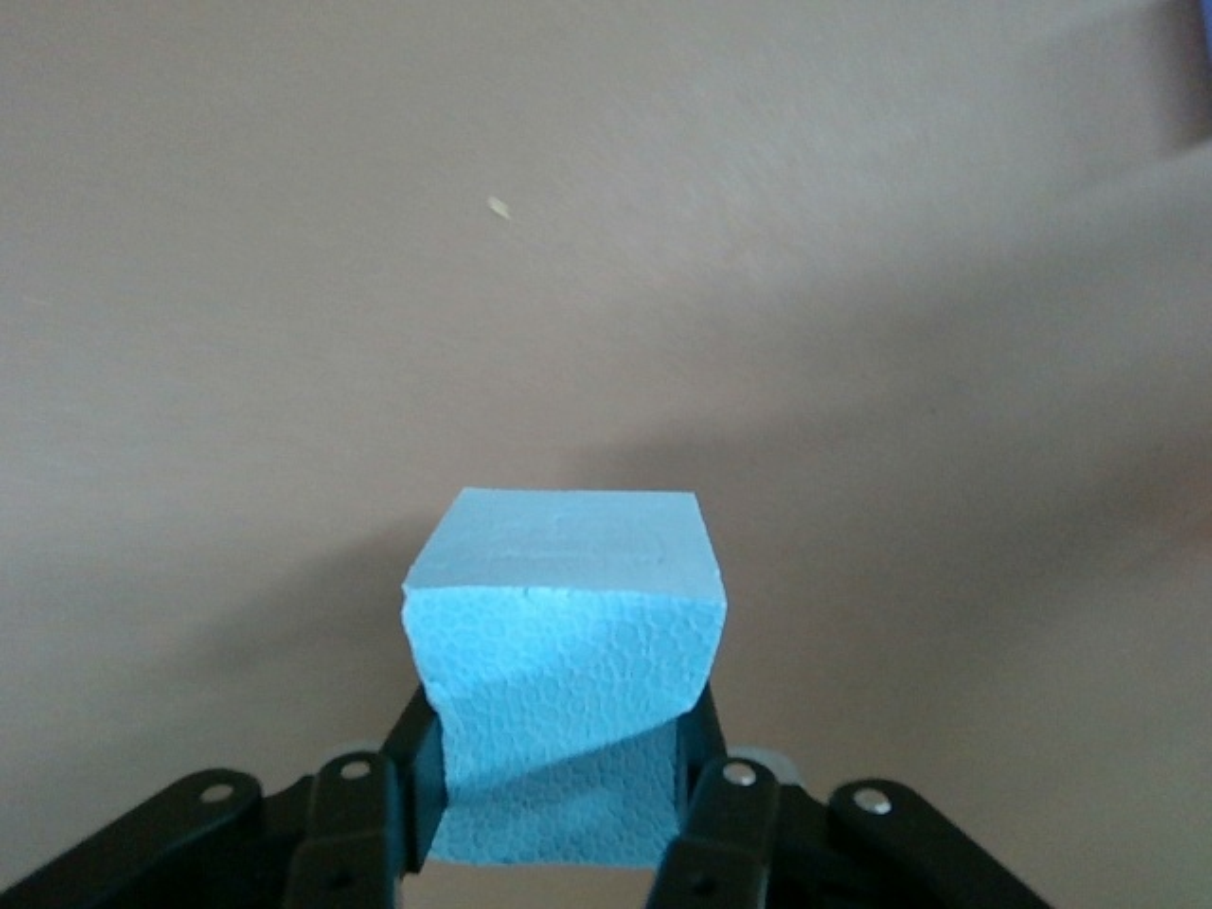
[request] How wide is the sky-blue block at (565, 610) from the gripper's point of view?
[reply] 2.0 inches or so.
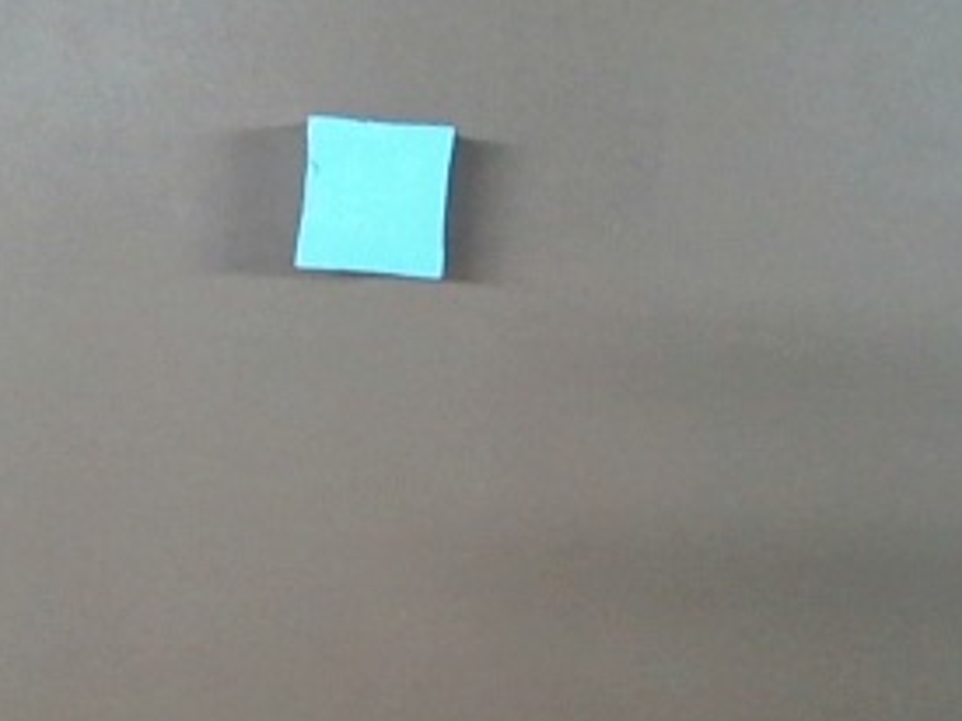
[request] How wide is the blue block at (376, 194) from the gripper's point of view?
[reply] 2.3 inches or so.
